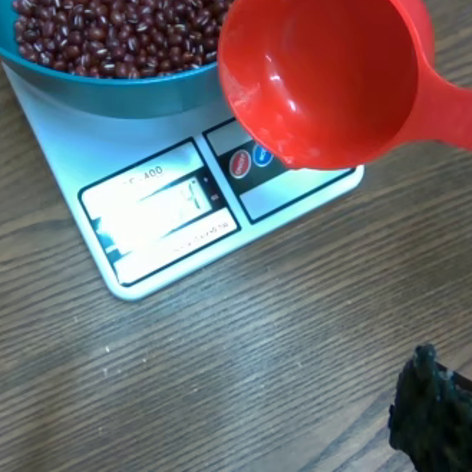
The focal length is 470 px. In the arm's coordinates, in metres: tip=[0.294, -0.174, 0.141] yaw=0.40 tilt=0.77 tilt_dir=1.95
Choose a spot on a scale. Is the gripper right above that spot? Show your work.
Scale: pixel (177, 191)
Where the gripper would land: (176, 372)
Offset right in the picture ≈ 0.000 m
Offset up in the picture ≈ 0.089 m
Picture right, in the arm's axes = (cos(yaw), sin(yaw)) = (cos(0.40), sin(0.40)) = (0.921, 0.389)
Picture up, in the arm's axes = (-sin(yaw), cos(yaw)) = (-0.389, 0.921)
Move = offset right × picture right + offset up × picture up = 0.000 × (0.921, 0.389) + 0.089 × (-0.389, 0.921) = (-0.035, 0.082) m
New position = tip + move = (0.294, -0.174) + (-0.035, 0.082) = (0.259, -0.092) m
Length of the move = √((-0.035)² + 0.082²) = 0.089 m
Lined up (within 0.02 m)? 0.089 ≥ 0.02, so no
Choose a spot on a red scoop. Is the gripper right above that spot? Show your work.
Red scoop: pixel (336, 91)
Where the gripper would land: (176, 372)
Offset right in the picture ≈ 0.053 m
Offset up in the picture ≈ 0.093 m
Picture right, in the arm's axes = (cos(yaw), sin(yaw)) = (cos(0.40), sin(0.40)) = (0.921, 0.389)
Picture up, in the arm's axes = (-sin(yaw), cos(yaw)) = (-0.389, 0.921)
Move = offset right × picture right + offset up × picture up = 0.053 × (0.921, 0.389) + 0.093 × (-0.389, 0.921) = (0.013, 0.106) m
New position = tip + move = (0.294, -0.174) + (0.013, 0.106) = (0.307, -0.068) m
Length of the move = √(0.013² + 0.106²) = 0.107 m
Lined up (within 0.02 m)? 0.107 ≥ 0.02, so no
